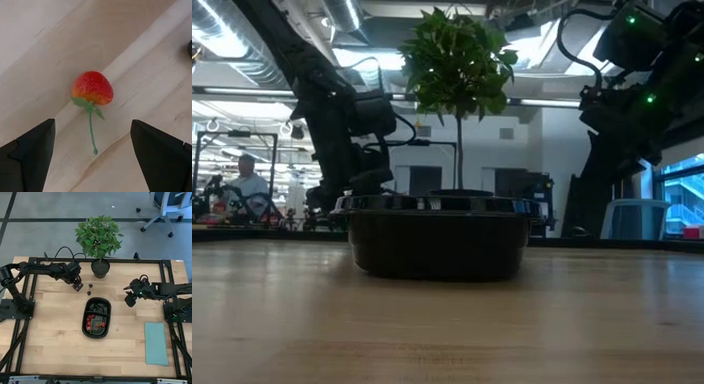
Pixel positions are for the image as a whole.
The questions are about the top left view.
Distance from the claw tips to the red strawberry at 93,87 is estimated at 26 mm.
